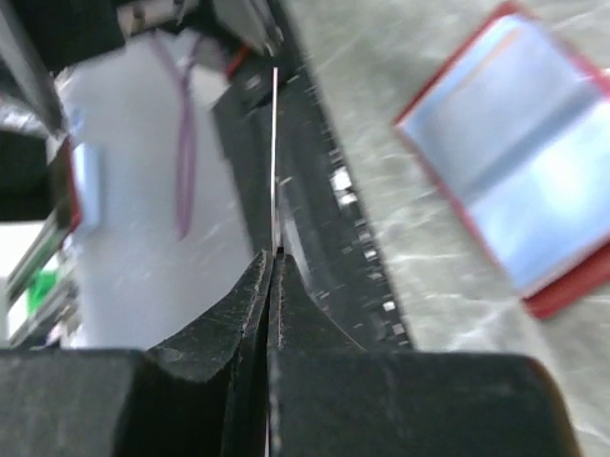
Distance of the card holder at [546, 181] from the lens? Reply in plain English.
Around 25.8 centimeters.

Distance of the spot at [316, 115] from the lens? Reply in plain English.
39.7 centimeters or so.

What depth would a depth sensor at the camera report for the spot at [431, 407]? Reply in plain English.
It's 3.2 centimeters away.

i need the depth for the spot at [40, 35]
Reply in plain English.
Estimated at 20.3 centimeters.

